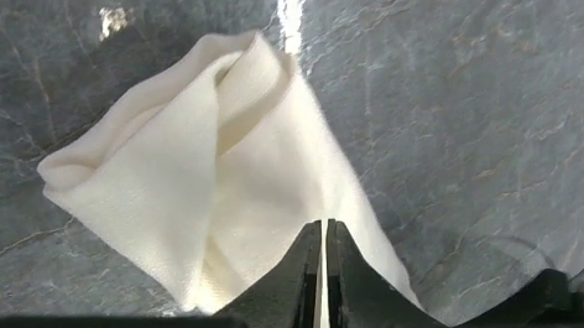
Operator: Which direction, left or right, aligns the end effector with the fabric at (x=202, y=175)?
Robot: left
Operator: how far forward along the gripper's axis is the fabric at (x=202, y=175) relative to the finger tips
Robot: around 0.5 inches
